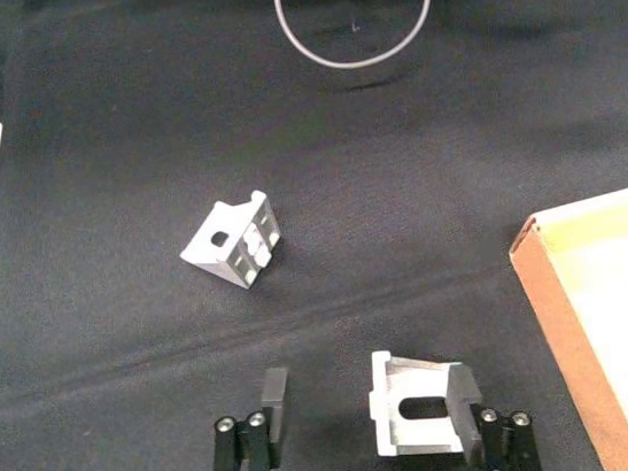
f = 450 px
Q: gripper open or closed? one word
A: Open
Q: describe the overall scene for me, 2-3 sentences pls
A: The camera looks down on a surface covered in dark cloth, with two silver metal angle brackets on it. One bracket sits near the middle and the other is at the bottom by the gripper's right finger. A cardboard box is partly visible at the right edge, and a grey cable loops in at the top.
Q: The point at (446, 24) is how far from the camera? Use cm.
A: 29.9 cm
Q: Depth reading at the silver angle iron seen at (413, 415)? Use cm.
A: 19.4 cm
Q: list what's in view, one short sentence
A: Two silver metal brackets, part of a cardboard box, a grey cable loop, a dark cloth and two gripper fingers are in view.
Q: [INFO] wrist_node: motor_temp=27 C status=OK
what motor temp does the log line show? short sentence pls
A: The log shows a motor temp of 27 C.
